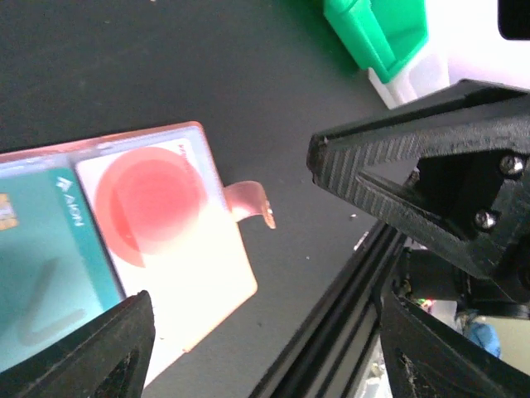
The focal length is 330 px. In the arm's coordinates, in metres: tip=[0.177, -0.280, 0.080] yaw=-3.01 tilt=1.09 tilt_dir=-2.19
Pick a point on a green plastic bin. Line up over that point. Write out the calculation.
Green plastic bin: at (370, 33)
Spot straight below the gripper: (146, 305)
Offset right in the picture ≈ 0.198 m
Offset up in the picture ≈ 0.256 m
Picture right, in the arm's axes = (cos(yaw), sin(yaw)) = (cos(-3.01), sin(-3.01)) = (-0.991, -0.131)
Picture up, in the arm's axes = (-sin(yaw), cos(yaw)) = (0.131, -0.991)
Move = offset right * picture right + offset up * picture up = 0.198 * (-0.991, -0.131) + 0.256 * (0.131, -0.991) = (-0.163, -0.280) m
Goal = tip + move = (0.177, -0.280) + (-0.163, -0.280) = (0.014, -0.560) m
Distance to move = sqrt((-0.163)^2 + (-0.280)^2) = 0.324 m
Lined up to begin with (within 0.02 m)? 0.324 >= 0.02, so no
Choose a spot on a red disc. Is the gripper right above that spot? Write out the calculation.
Red disc: at (150, 195)
Spot straight below the gripper: (146, 305)
Offset right in the picture ≈ -0.004 m
Offset up in the picture ≈ 0.046 m
Picture right, in the arm's axes = (cos(yaw), sin(yaw)) = (cos(-3.01), sin(-3.01)) = (-0.991, -0.131)
Picture up, in the arm's axes = (-sin(yaw), cos(yaw)) = (0.131, -0.991)
Move = offset right * picture right + offset up * picture up = -0.004 * (-0.991, -0.131) + 0.046 * (0.131, -0.991) = (0.010, -0.045) m
Goal = tip + move = (0.177, -0.280) + (0.010, -0.045) = (0.187, -0.325) m
Distance to move = sqrt(0.010^2 + (-0.045)^2) = 0.046 m
Lined up (within 0.02 m)? 0.046 >= 0.02, so no
